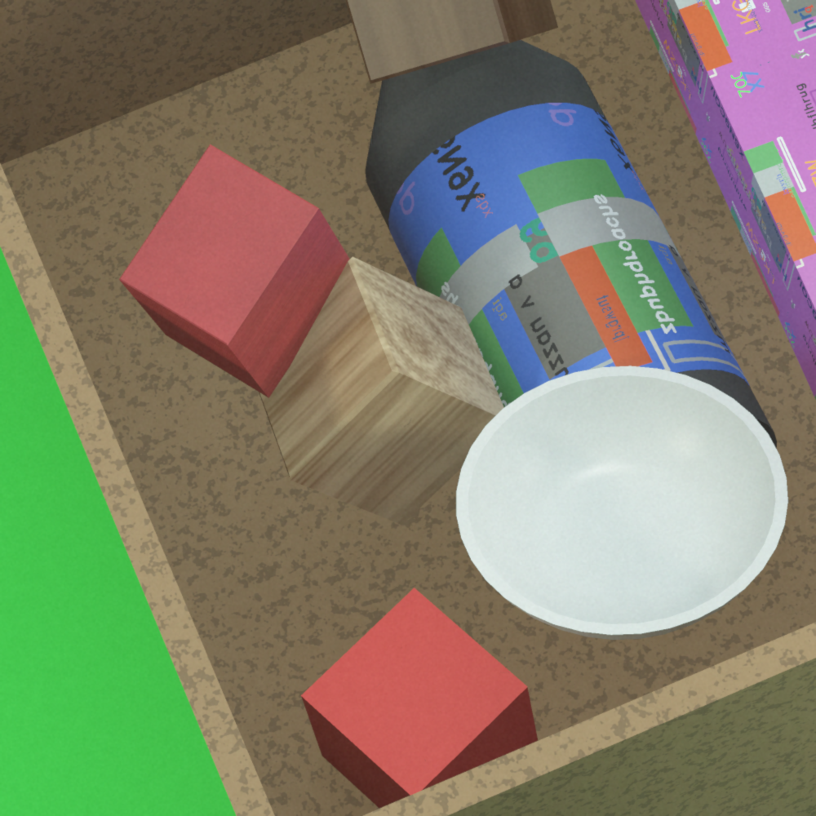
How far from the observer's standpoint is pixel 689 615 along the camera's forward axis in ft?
2.660

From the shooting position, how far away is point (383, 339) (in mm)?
859

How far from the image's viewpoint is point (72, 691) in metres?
0.927

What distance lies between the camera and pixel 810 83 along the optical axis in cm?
84.0

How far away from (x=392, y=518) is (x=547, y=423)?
57mm

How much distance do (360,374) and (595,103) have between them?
4.98 inches

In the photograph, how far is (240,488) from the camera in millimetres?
948

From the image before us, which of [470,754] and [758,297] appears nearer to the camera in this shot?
[470,754]

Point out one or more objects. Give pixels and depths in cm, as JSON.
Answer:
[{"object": "block", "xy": [416, 705], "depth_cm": 86.6}]

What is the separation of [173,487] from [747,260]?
0.575 ft

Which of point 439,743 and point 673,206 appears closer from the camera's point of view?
point 439,743

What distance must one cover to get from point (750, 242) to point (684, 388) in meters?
0.042

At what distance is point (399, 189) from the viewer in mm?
926

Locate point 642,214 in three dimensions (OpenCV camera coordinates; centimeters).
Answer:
(6.3, -5.2, 91.1)

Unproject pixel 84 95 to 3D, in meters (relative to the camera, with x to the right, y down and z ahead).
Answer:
(-0.095, -0.092, 0.995)

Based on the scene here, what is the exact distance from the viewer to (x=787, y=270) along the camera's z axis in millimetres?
834

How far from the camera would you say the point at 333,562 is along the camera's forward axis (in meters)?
0.934

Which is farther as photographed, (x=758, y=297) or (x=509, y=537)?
(x=758, y=297)
